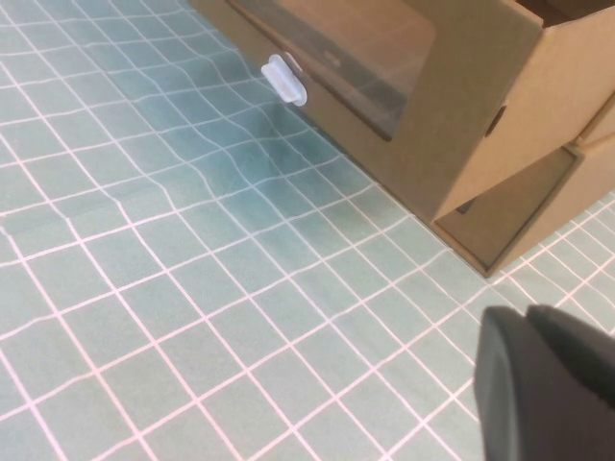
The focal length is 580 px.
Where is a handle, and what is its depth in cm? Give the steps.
Pixel: (283, 79)
Opposite edges: (274, 90), (294, 74)
Size in pixels = sqrt((294 - 274)^2 + (90 - 74)^2) = 26 px
Real size: about 1.5 cm
Depth = focal length * real size / size in pixels = 580 * 1.5 / 26 = 33.5 cm
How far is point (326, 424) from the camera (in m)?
0.37
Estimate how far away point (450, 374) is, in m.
0.43
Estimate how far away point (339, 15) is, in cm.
34.2
